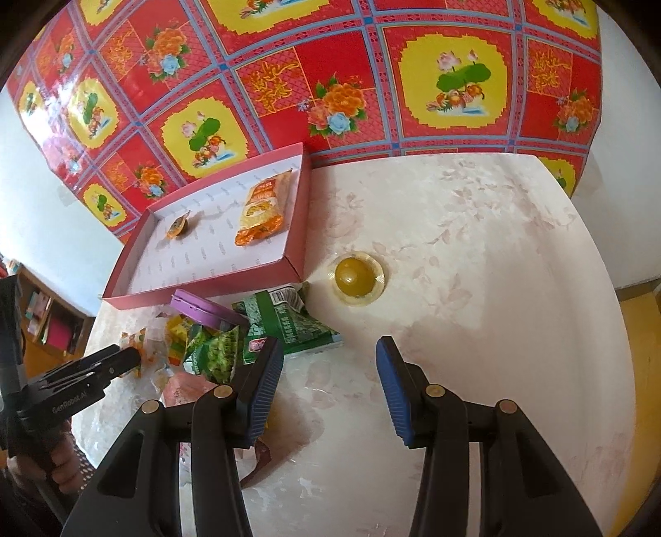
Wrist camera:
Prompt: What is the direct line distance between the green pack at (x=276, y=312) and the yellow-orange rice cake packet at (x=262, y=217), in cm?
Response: The distance is about 10.8 cm.

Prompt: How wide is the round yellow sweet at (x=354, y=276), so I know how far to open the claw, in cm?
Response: Something like 2.5 cm.

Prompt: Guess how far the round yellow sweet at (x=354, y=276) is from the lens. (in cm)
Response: About 16.5 cm from the camera.

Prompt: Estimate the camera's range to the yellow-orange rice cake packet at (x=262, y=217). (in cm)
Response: 21.4 cm.

